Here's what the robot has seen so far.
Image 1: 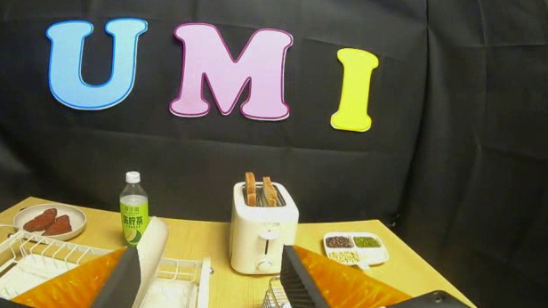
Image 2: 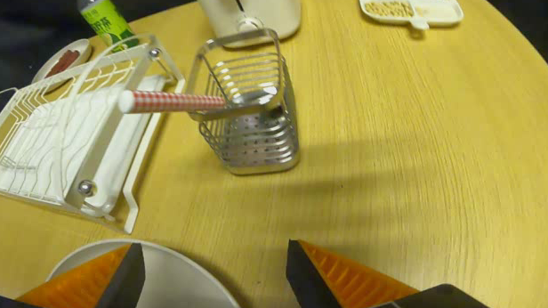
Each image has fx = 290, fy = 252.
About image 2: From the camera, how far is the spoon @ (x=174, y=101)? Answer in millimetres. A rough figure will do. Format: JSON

{"result_mm": 173}

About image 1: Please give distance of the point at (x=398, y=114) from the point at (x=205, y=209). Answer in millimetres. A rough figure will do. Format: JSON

{"result_mm": 744}

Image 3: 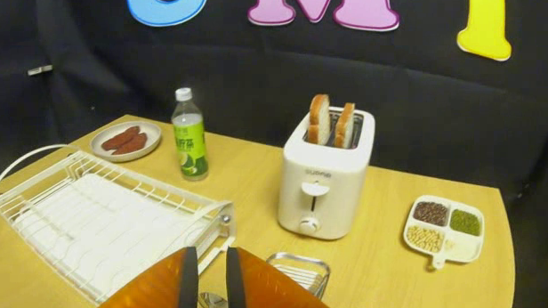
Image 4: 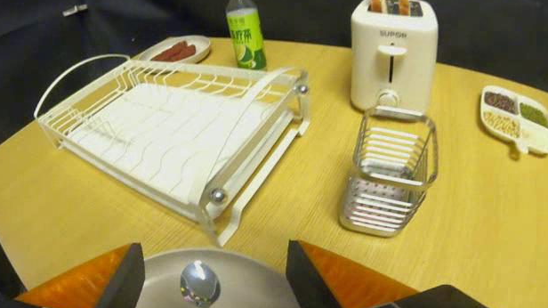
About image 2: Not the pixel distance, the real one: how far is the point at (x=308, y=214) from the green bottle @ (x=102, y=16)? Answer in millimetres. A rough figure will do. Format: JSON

{"result_mm": 478}

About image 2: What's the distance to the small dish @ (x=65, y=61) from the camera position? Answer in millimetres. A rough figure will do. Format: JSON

{"result_mm": 536}

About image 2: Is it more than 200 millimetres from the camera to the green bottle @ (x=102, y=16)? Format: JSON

{"result": true}

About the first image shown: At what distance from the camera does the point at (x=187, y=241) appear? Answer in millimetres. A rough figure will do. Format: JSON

{"result_mm": 656}

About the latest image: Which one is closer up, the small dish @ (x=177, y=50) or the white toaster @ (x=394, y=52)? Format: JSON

{"result": "white toaster"}

